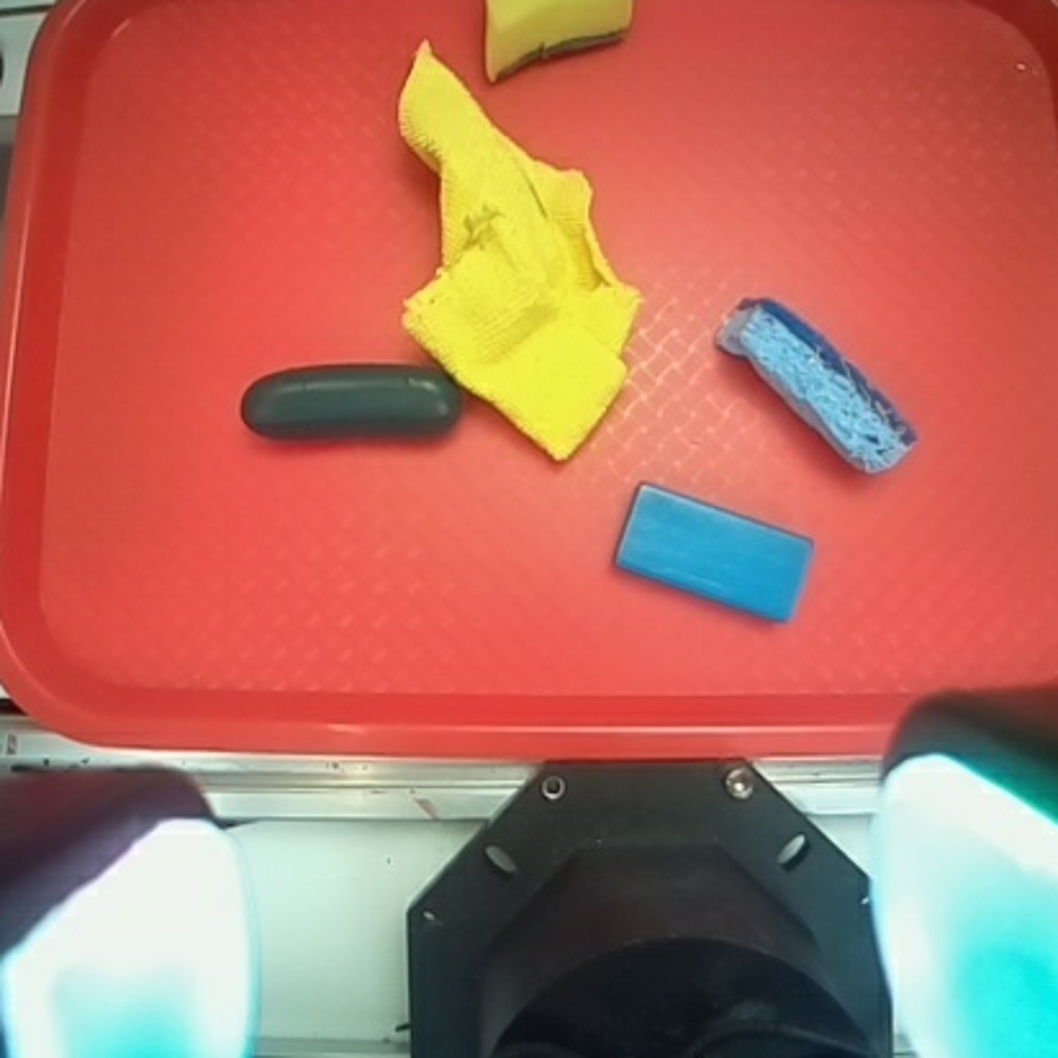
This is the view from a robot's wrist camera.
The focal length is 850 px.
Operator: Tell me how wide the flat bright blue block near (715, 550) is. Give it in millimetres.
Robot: I'd say 30mm.
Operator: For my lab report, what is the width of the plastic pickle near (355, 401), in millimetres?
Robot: That'd be about 25mm.
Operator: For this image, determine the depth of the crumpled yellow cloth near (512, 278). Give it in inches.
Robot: 10.0in or so.
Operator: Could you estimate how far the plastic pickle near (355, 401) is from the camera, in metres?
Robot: About 0.277m.
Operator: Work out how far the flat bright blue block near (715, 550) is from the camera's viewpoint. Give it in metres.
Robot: The flat bright blue block near (715, 550) sits about 0.281m away.
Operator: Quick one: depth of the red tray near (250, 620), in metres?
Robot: Looks like 0.285m.
